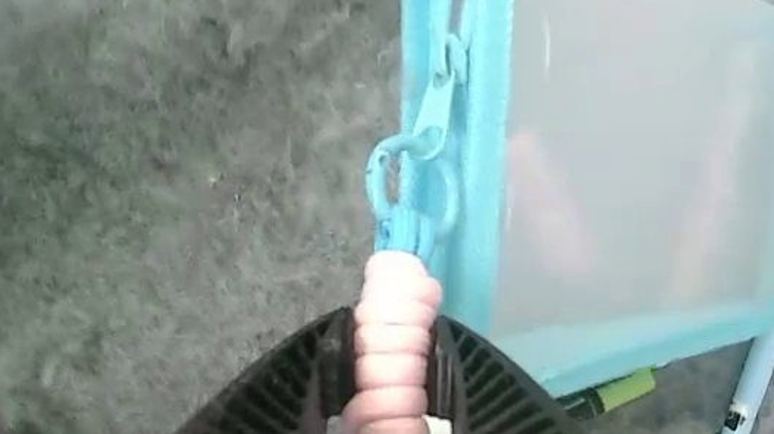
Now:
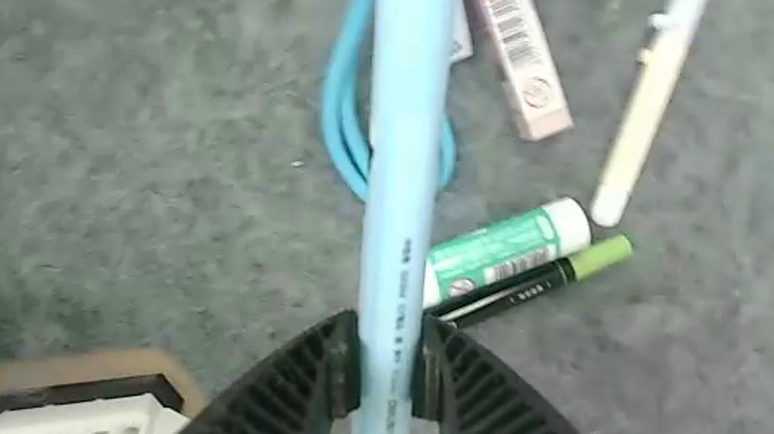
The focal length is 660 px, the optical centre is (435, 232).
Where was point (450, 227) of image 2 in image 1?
hidden
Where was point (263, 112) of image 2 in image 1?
[320, 272]
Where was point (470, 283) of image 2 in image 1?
hidden
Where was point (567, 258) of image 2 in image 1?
[593, 387]
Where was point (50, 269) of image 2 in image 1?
[140, 417]
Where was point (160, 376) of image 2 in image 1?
out of view
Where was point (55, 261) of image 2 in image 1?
[144, 411]
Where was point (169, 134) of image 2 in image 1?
[242, 296]
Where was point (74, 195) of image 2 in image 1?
[162, 353]
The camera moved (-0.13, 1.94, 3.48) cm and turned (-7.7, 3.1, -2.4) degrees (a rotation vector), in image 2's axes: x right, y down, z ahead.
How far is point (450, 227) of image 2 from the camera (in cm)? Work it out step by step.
Same point in image 1: hidden, so can't triangulate
Estimated depth ≈ 24.7 cm
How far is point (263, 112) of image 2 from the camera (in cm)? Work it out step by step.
Same point in image 1: (320, 272)
Lens distortion: small
With the camera's turn undone = (320, 272) rotated by (7.7, -3.1, 2.4) degrees = (283, 177)
Shift in y = 177 - 112 = 65 px
Pixels from centre = 177 - 232 = -55 px
Depth = (focal length · move down - pixels from centre · move ahead) / shift = (660 · 1.94 - (-55) · 3.48) / 65 = (1280.4 - (-191.4)) / 65 = 1471.8 / 65 = 22.6 cm
